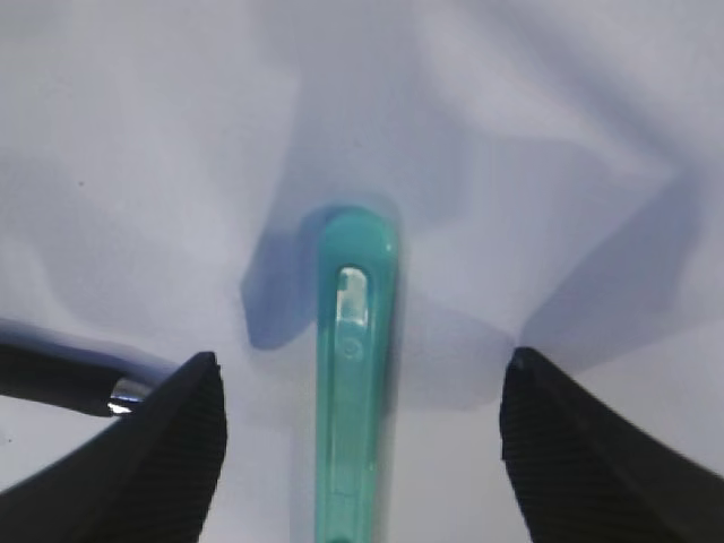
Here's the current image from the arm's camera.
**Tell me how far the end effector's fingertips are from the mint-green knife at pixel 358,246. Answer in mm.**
~30 mm

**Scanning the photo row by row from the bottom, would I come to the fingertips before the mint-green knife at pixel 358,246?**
yes

